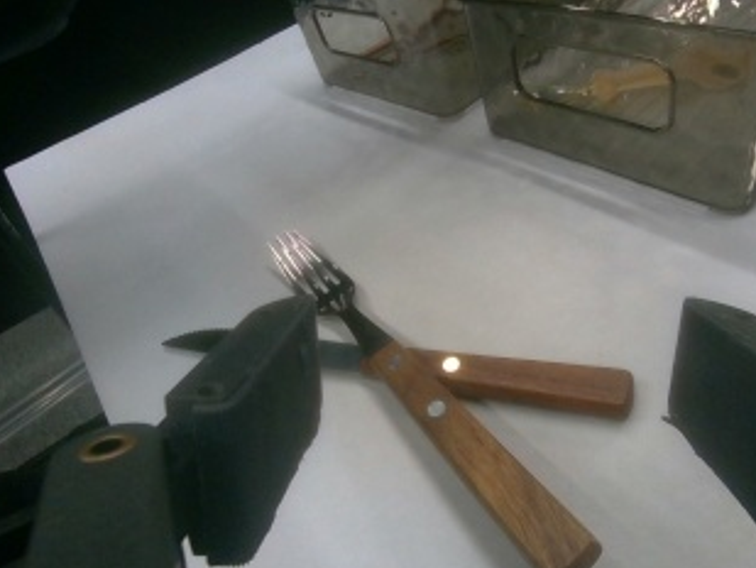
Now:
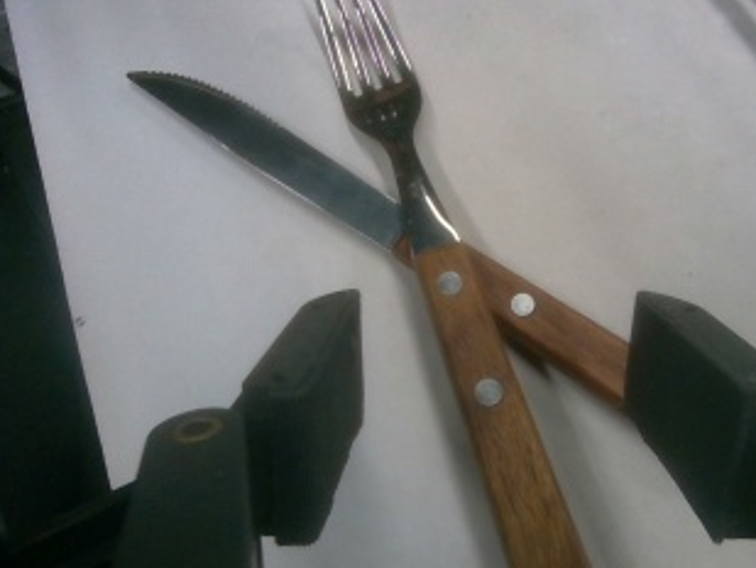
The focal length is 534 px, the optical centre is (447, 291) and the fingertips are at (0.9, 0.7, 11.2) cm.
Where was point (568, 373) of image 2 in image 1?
[506, 399]
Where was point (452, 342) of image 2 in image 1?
[405, 392]
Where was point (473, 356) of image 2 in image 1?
[420, 393]
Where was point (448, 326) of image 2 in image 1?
[401, 385]
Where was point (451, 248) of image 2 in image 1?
[389, 343]
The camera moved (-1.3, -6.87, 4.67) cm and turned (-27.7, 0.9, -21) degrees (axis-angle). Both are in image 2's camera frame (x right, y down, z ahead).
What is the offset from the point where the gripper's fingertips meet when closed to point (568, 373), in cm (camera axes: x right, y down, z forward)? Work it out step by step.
In image 1: (506, 399)
Lens distortion: small
Without the rotation = (506, 399) rotated by (27.7, -0.9, 21) degrees = (503, 154)
Parallax in y = 154 - 373 = -219 px
Pixels from centre = 154 - 291 = -137 px
Depth = (focal length * move down - pixels from centre * move ahead) / parallax = (534 * (-6.87) - (-137) * 4.67) / (-219) = (-3668.58 - (-639.79)) / (-219) = -3028.79 / (-219) = 13.8 cm
Right of the camera = (x - centre x) * depth / focal length = (568 - 447) * 13.8 / 534 = 3.1 cm
Down from the camera = (y - centre y) * depth / focal length = (373 - 291) * 13.8 / 534 = 2.1 cm
Offset = (right, down, depth) - fingertips = (3.1, 2.1, 13.8) - (0.9, 0.7, 11.2) = (2.2, 1.4, 2.6) cm
Between the fingers? no
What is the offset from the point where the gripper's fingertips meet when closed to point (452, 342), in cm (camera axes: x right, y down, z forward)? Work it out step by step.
In image 1: (405, 392)
Lens distortion: small
Without the rotation = (405, 392) rotated by (27.7, -0.9, 21) degrees = (409, 109)
Parallax in y = 109 - 342 = -233 px
Pixels from centre = 109 - 291 = -182 px
Depth = (focal length * move down - pixels from centre * move ahead) / parallax = (534 * (-6.87) - (-182) * 4.67) / (-233) = (-3668.58 - (-849.94)) / (-233) = -2818.64 / (-233) = 12.1 cm
Right of the camera = (x - centre x) * depth / focal length = (452 - 447) * 12.1 / 534 = 0.1 cm
Down from the camera = (y - centre y) * depth / focal length = (342 - 291) * 12.1 / 534 = 1.2 cm
Offset = (right, down, depth) - fingertips = (0.1, 1.2, 12.1) - (0.9, 0.7, 11.2) = (-0.8, 0.5, 0.9) cm
Between the fingers? maybe
